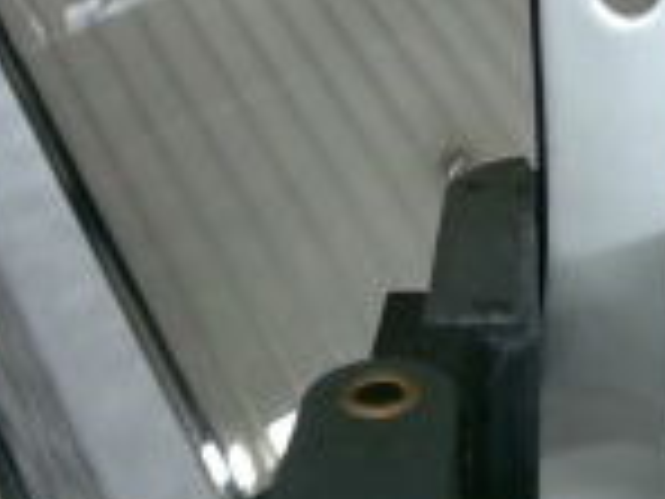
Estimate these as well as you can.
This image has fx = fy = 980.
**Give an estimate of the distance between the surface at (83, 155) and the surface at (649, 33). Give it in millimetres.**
~171 millimetres

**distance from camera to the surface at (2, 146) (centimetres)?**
~23.2 centimetres

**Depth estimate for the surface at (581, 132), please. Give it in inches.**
~3.4 inches

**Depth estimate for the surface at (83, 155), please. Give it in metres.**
~0.233 metres

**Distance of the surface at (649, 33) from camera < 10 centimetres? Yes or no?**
yes

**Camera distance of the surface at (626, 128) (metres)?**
~0.085 metres

